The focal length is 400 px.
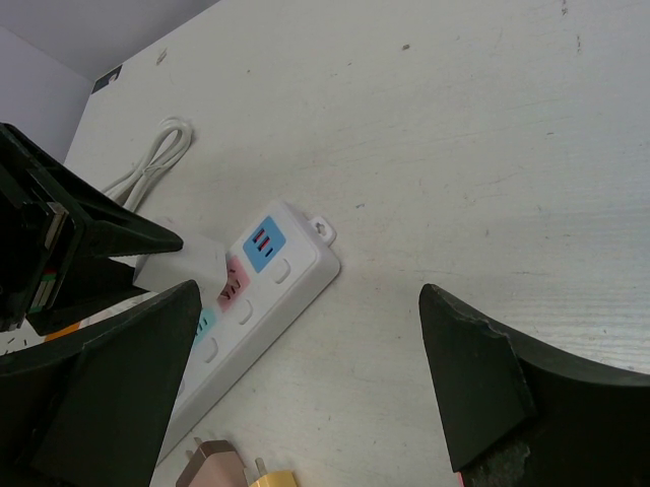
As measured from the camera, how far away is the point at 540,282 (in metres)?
0.21

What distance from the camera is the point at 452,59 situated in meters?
0.29

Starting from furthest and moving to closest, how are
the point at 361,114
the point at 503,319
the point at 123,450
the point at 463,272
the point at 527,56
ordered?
the point at 361,114 → the point at 527,56 → the point at 463,272 → the point at 503,319 → the point at 123,450

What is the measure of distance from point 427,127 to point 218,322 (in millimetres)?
210

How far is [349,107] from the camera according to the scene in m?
0.34

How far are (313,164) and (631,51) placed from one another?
0.22 m

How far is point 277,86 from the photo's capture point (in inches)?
16.23

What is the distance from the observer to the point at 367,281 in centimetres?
27.1

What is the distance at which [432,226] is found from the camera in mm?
256

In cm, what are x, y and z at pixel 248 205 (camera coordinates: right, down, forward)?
(-7.3, -4.2, 37.6)

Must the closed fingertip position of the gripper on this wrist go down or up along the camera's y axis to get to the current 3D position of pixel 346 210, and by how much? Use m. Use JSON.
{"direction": "up", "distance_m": 0.046}

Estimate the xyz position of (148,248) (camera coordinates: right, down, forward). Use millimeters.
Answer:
(-109, -1, 245)

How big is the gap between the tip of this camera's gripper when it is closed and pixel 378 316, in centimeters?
11.9

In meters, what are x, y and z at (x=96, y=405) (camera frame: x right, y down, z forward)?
(-0.049, 0.034, 0.085)

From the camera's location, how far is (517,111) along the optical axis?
248 millimetres

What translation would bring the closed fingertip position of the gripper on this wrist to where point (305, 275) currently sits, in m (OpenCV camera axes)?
(-0.007, 0.001, 0.116)

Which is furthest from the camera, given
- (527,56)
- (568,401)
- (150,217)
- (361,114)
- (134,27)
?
(134,27)

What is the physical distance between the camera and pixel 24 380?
0.07 m

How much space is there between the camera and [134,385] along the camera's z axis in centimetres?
10.1

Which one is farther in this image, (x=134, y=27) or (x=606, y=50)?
(x=134, y=27)

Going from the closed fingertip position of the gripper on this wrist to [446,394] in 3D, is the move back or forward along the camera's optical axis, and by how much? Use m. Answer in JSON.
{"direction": "back", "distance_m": 0.030}

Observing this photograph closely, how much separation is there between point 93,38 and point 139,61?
0.362 feet

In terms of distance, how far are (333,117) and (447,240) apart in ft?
0.53

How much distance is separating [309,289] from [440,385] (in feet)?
0.51

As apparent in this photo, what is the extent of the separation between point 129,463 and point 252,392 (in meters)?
0.21

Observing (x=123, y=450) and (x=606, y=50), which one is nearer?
(x=123, y=450)

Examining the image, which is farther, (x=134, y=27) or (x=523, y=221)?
(x=134, y=27)
